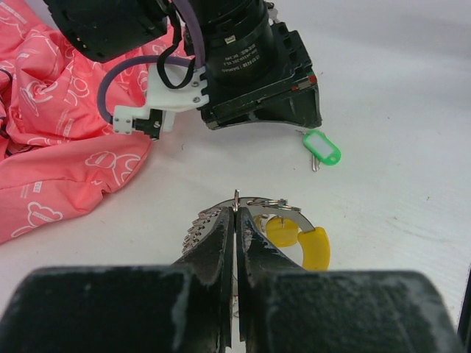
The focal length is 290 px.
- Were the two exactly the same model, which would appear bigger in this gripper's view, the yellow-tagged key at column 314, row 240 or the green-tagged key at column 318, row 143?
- The yellow-tagged key.
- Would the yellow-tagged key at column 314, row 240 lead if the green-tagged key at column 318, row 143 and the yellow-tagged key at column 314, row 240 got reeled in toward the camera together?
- Yes.
